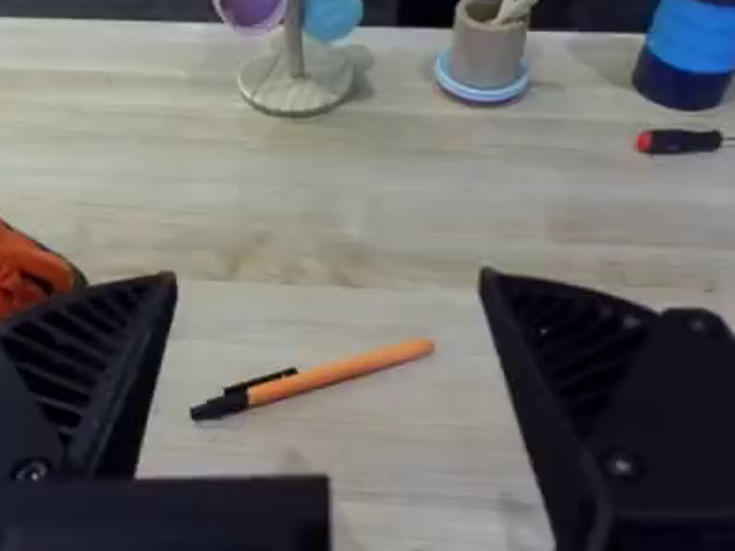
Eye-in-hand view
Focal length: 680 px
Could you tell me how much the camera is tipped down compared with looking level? Approximately 52 degrees
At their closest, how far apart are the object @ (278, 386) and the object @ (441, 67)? Approximately 23.7 cm
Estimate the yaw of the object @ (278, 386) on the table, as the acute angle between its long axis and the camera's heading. Approximately 67 degrees
